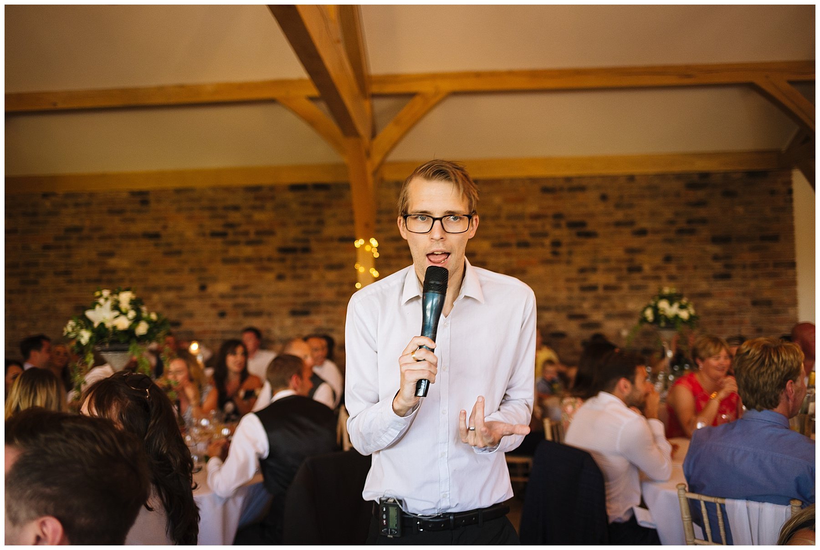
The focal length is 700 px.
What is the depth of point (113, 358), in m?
4.02
